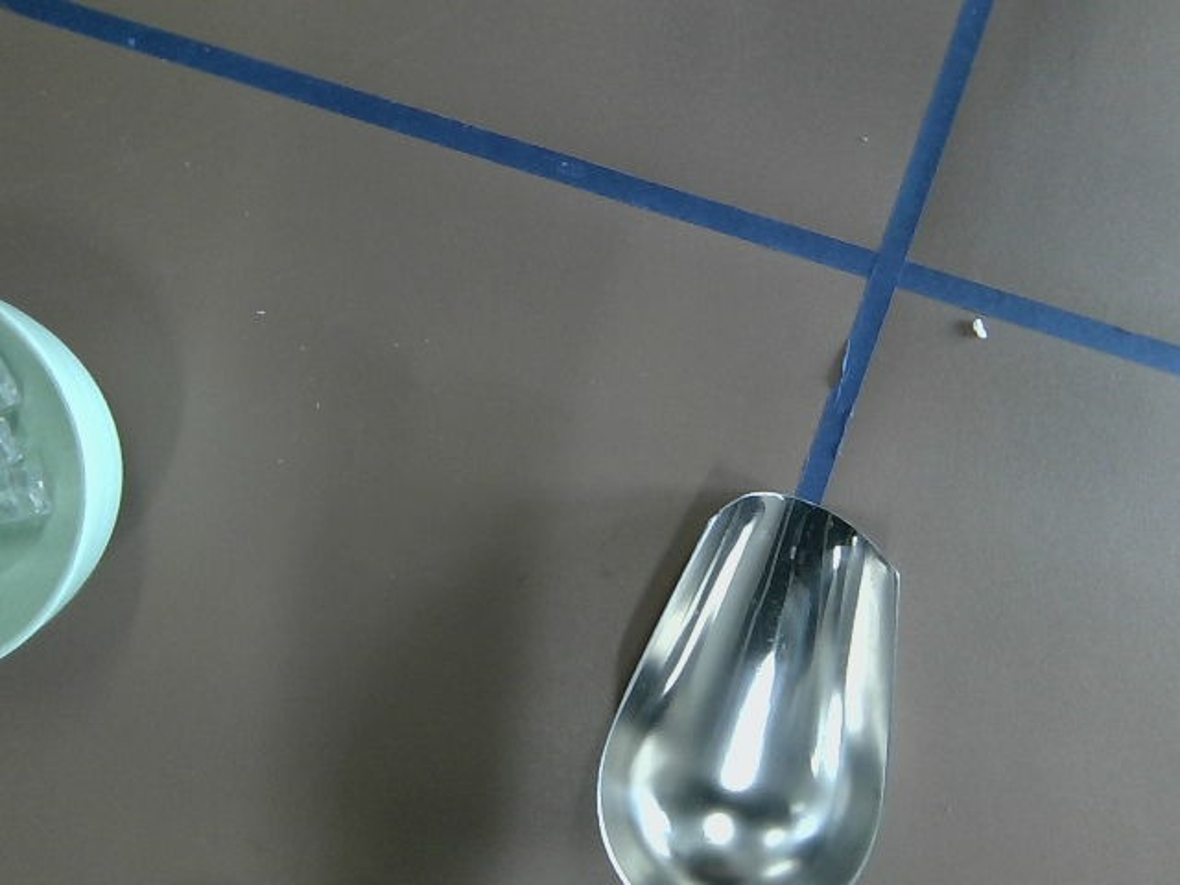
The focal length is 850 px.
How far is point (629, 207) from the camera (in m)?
0.313
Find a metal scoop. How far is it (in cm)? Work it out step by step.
Position in the image: (743, 766)
Opposite edges: (630, 684), (889, 700)
Apparent size = √((889 - 630)² + (700 - 684)²) = 259 px
True size ≈ 9.3 cm
Depth = focal length · true size / apparent size = 850 · 9.3 / 259 = 30.5 cm
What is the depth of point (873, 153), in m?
0.309
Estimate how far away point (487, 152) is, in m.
0.313
